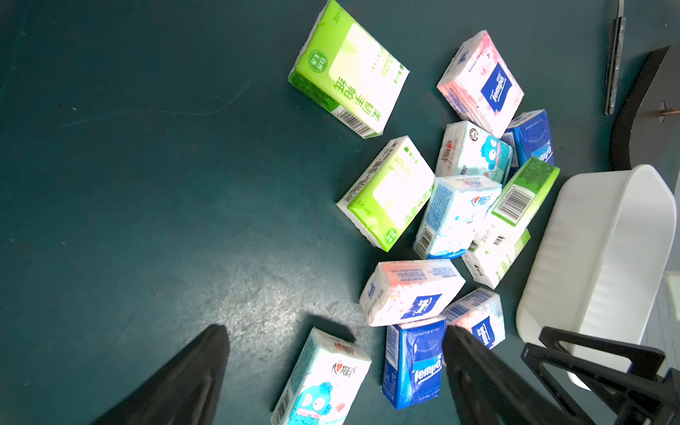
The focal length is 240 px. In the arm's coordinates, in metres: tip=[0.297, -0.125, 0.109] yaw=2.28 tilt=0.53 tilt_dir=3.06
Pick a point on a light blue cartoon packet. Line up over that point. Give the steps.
Light blue cartoon packet: at (331, 366)
Where the gripper would land: (288, 264)
Offset right in the image ~ 0.025 m
Offset up in the image ~ -0.070 m
Image right, in the arm's axes = (cos(yaw), sin(yaw)) = (cos(2.28), sin(2.28)) = (-0.651, 0.759)
Image up, in the arm's axes = (-sin(yaw), cos(yaw)) = (-0.759, -0.651)
Move = offset right * image right + offset up * image up = 0.025 * (-0.651, 0.759) + (-0.070) * (-0.759, -0.651) = (0.037, 0.065) m
Goal = tip + move = (0.297, -0.125) + (0.037, 0.065) = (0.334, -0.060) m
Length of the move = sqrt(0.037**2 + 0.065**2) = 0.075 m
Lined up to begin with (within 0.02 m)? 0.075 >= 0.02, so no
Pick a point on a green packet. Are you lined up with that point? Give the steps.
Green packet: at (350, 75)
Where the gripper would land: (288, 264)
Offset right in the image ~ 0.037 m
Offset up in the image ~ 0.125 m
Image right, in the arm's axes = (cos(yaw), sin(yaw)) = (cos(2.28), sin(2.28)) = (-0.651, 0.759)
Image up, in the arm's axes = (-sin(yaw), cos(yaw)) = (-0.759, -0.651)
Move = offset right * image right + offset up * image up = 0.037 * (-0.651, 0.759) + 0.125 * (-0.759, -0.651) = (-0.119, -0.053) m
Goal = tip + move = (0.297, -0.125) + (-0.119, -0.053) = (0.178, -0.178) m
Length of the move = sqrt((-0.119)**2 + (-0.053)**2) = 0.130 m
Lined up (within 0.02 m)? 0.130 >= 0.02, so no
